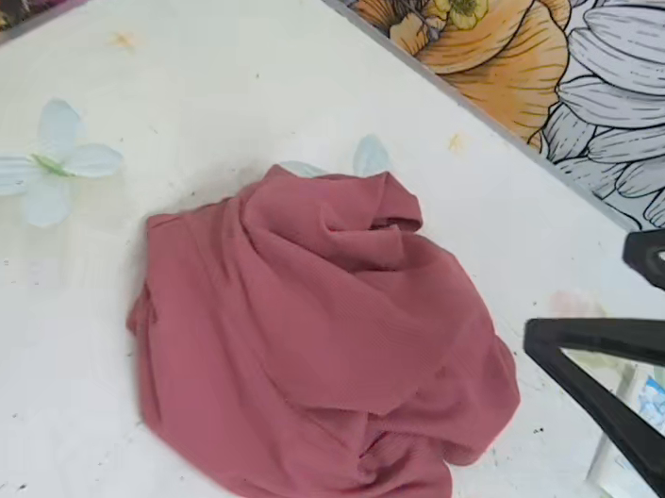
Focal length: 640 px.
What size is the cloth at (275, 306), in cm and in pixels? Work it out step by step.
Real size ~ 25.3 cm
Opposite edges: (164, 216), (467, 463)
Apparent size = sqrt((467 - 164)**2 + (463 - 216)**2) = 391 px
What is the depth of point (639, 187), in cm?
61.9
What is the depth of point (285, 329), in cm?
37.8
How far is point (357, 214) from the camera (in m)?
0.47
